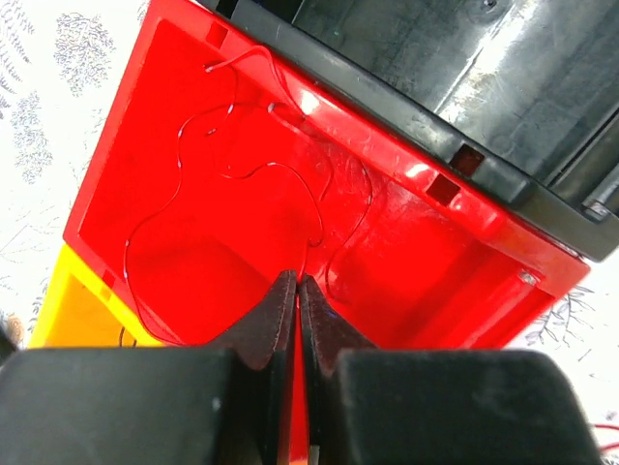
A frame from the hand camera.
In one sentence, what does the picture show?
It shows a dark gripper over a red bin with thin wires inside, between a black bin and a yellow bin on a patterned white surface.
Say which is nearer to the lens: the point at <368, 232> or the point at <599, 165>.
the point at <599, 165>
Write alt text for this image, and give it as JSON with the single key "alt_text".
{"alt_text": "Dark gripper fingers reaching into a red plastic bin containing thin red wires, with black and yellow bins beside it"}
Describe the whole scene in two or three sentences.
A gripper with dark fingers reaches down into a red plastic bin that holds thin red wires. A black bin sits against one side of it and a yellow one against another. They all rest on a white surface printed with dark, plant-like patterns.
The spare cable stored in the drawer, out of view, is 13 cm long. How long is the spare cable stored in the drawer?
13 cm
